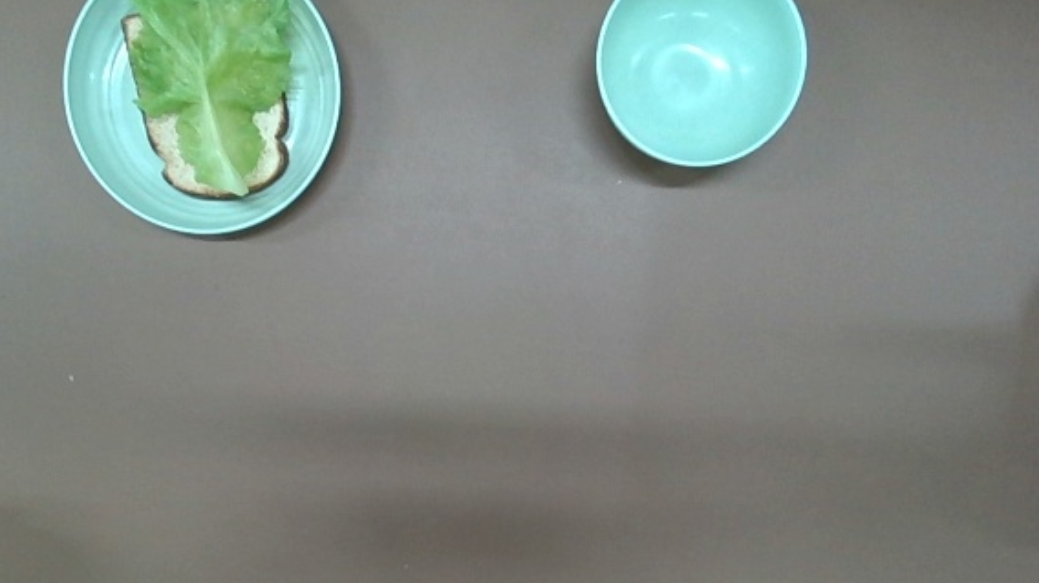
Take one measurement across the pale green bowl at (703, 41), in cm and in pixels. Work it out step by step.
True size ≈ 13.3 cm
Edge pixels: (597, 58), (805, 58)
Size in pixels = 805 - 597 = 208 px
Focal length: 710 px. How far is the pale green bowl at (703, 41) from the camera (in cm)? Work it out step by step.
Distance = focal length * true size / size in pixels = 710 * 13.3 / 208 = 45.4 cm
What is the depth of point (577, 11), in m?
0.503
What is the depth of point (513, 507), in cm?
54.8
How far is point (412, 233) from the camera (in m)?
0.527
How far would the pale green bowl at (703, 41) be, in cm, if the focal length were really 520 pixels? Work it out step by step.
Distance = focal length * true size / size in pixels = 520 * 13.3 / 208 = 33.2 cm
